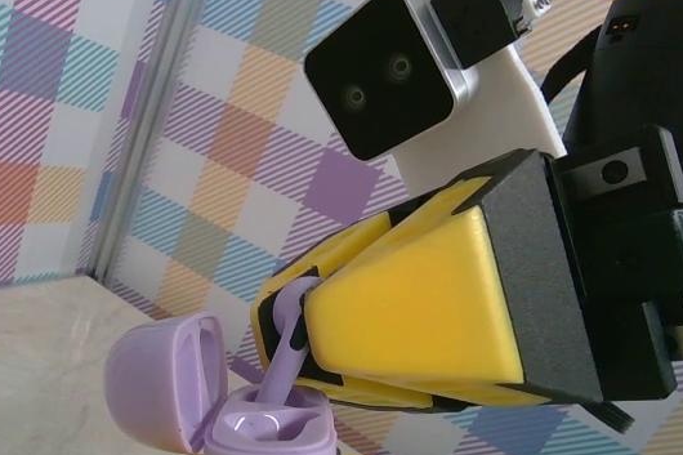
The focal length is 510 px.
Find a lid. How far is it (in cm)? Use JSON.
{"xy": [165, 369], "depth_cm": 7.6}
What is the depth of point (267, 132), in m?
0.751
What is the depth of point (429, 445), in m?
0.714
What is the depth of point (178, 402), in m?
0.076
